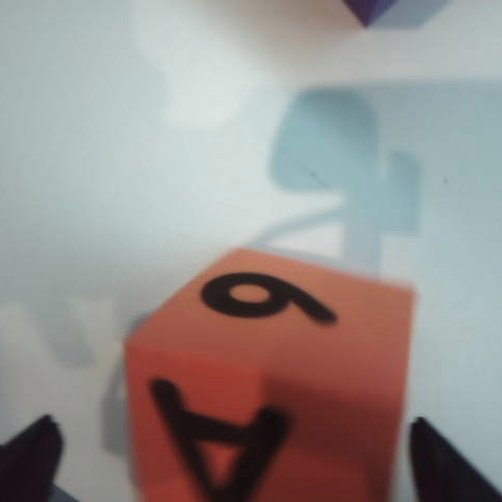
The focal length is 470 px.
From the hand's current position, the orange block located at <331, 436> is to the right.
